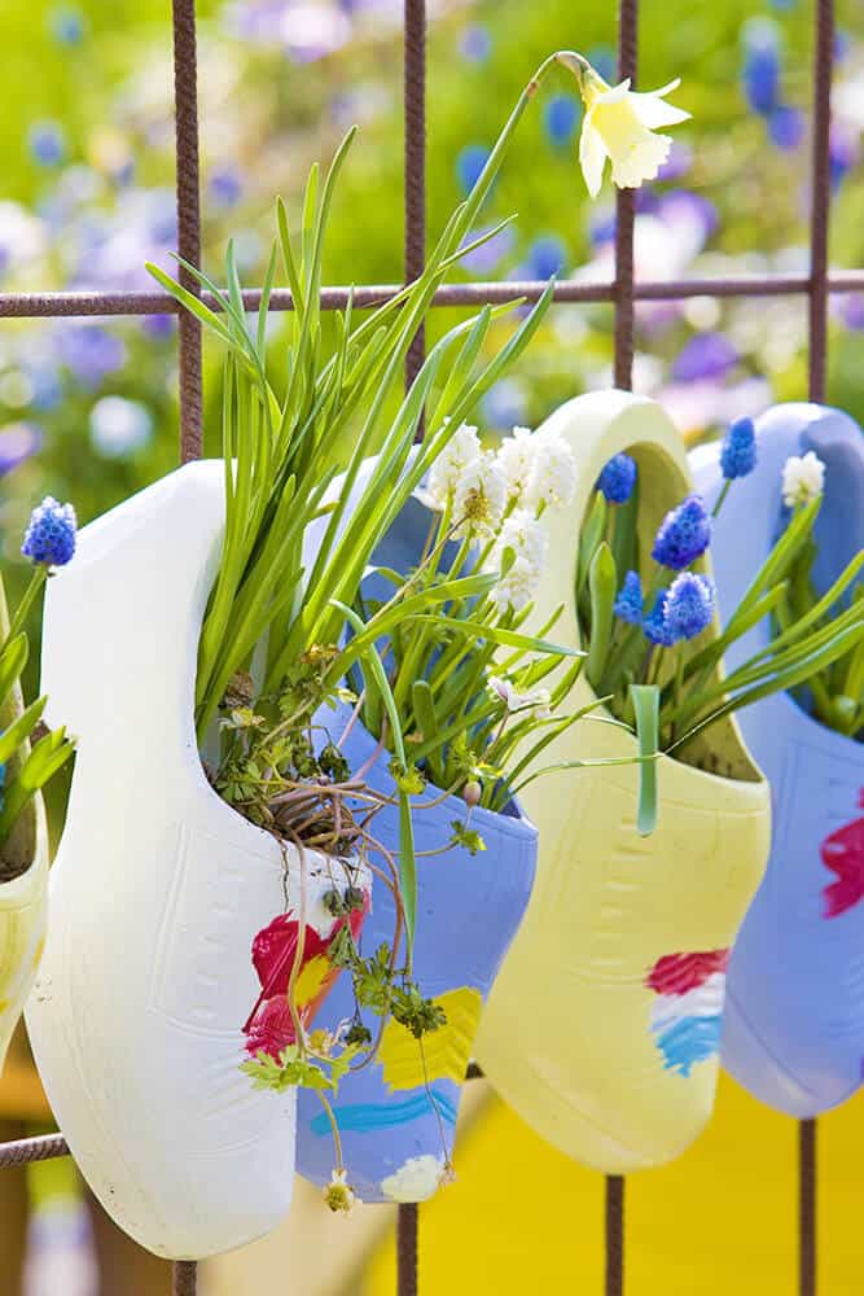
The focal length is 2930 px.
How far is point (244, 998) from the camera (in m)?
1.024
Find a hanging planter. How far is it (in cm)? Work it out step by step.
Pixel: (163, 902)
Opposite edges: (131, 500), (189, 1252)
Apparent span = sqrt((189 - 131)**2 + (1252 - 500)**2) = 754 px
Actual span ~ 26.2 cm
Depth = focal length * actual span / apparent span = 2930 * 26.2 / 754 = 101.8 cm
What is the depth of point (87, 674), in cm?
102.6
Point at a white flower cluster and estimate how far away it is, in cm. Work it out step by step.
Pixel: (504, 500)
Opposite edges: (476, 428), (521, 609)
Apparent span = sqrt((521 - 476)**2 + (609 - 428)**2) = 187 px
Actual span ~ 6.8 cm
Depth = focal length * actual span / apparent span = 2930 * 6.8 / 187 = 106.5 cm
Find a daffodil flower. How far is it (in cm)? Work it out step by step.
Pixel: (622, 128)
Opposite edges: (579, 56), (641, 183)
Apparent span = sqrt((641 - 579)**2 + (183 - 56)**2) = 141 px
Actual span ~ 4.9 cm
Depth = focal length * actual span / apparent span = 2930 * 4.9 / 141 = 101.8 cm
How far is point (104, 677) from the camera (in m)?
1.023
